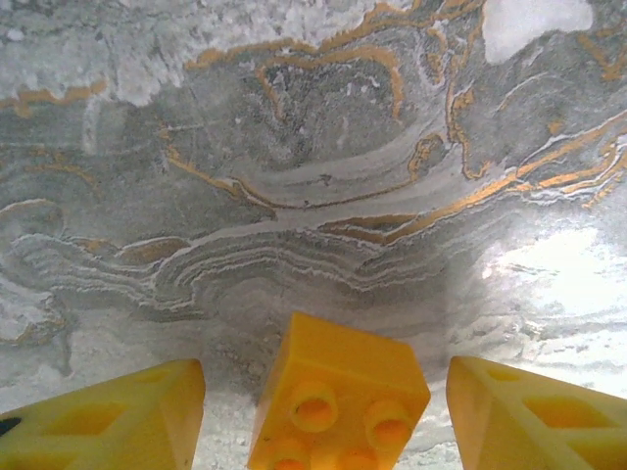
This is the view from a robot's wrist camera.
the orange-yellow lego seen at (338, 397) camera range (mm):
78
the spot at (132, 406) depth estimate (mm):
68
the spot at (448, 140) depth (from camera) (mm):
82
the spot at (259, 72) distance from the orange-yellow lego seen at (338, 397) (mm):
68
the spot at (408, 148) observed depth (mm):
82
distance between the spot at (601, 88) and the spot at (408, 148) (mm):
42
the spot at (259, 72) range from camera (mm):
77
